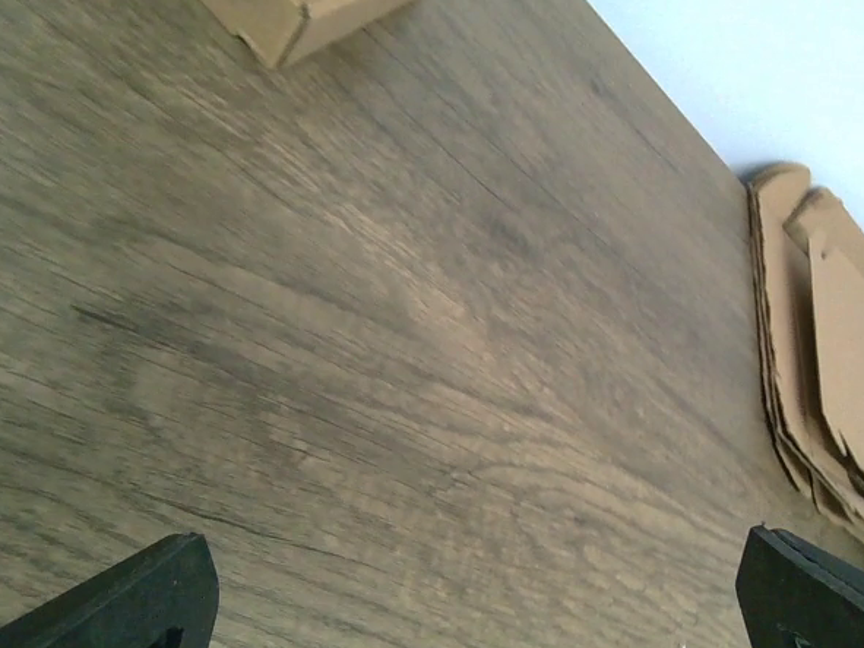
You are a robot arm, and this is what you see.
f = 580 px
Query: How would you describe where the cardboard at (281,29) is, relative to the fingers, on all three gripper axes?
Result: left: 7.3 centimetres / up: 9.3 centimetres / forward: 17.1 centimetres
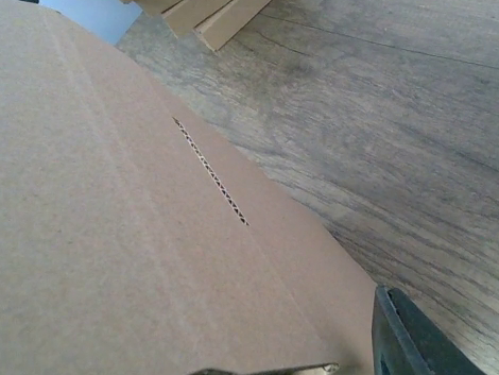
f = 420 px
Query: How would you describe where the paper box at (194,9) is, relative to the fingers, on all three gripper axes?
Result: left: 13.4 centimetres / up: 3.3 centimetres / forward: 40.3 centimetres
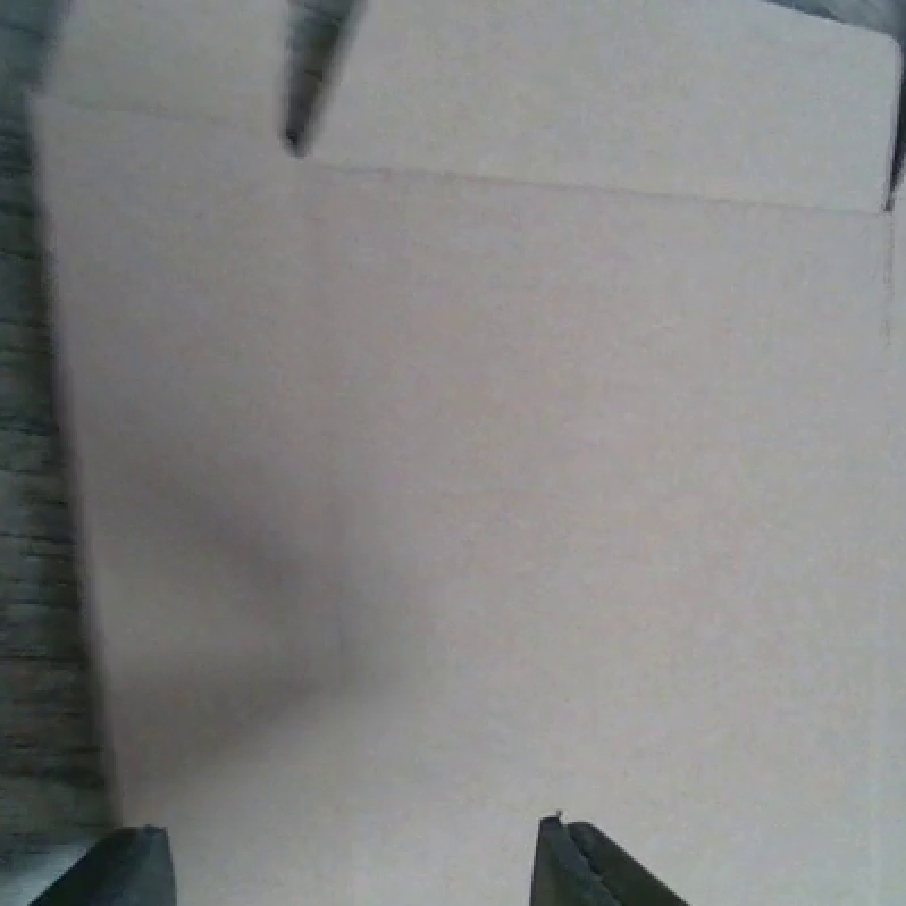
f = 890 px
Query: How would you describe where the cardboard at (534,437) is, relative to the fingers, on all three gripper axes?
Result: right: 2.5 centimetres / up: 3.4 centimetres / forward: 4.8 centimetres
